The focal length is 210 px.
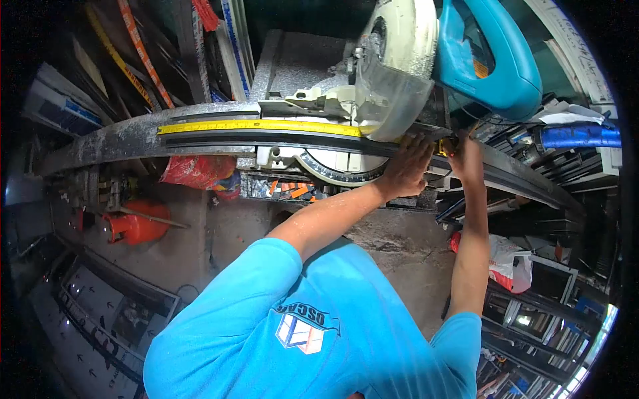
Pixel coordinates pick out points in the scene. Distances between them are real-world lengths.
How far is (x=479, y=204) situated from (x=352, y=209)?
0.269 metres

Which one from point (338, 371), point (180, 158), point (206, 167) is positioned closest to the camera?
point (338, 371)

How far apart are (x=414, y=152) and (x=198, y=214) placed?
1.394 m

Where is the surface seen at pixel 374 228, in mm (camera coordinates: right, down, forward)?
(394, 116, 1418)

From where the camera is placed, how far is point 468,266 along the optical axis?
1.031 feet

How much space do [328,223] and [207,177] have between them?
78.5cm

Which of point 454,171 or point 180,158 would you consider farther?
point 180,158

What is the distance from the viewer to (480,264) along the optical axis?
29.7 cm

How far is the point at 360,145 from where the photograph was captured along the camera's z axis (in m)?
0.471

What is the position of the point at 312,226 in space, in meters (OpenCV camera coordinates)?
(-0.010, 0.022, 0.309)

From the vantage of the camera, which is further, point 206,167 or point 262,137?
point 206,167

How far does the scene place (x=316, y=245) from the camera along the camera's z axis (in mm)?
330

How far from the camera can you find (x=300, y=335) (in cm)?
17.6

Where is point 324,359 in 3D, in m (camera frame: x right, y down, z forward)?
(0.005, 0.144, 0.162)

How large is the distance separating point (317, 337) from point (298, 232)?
154mm

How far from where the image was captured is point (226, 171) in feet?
3.173

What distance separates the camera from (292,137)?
45.3 cm

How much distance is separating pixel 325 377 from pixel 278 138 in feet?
1.523

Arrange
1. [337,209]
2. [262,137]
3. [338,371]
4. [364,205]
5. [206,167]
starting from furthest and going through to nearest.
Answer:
[206,167], [262,137], [364,205], [337,209], [338,371]

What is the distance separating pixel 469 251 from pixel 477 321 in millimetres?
142

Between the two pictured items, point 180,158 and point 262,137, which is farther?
point 180,158

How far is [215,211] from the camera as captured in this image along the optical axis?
132.9 cm

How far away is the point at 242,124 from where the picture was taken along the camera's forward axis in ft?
1.371
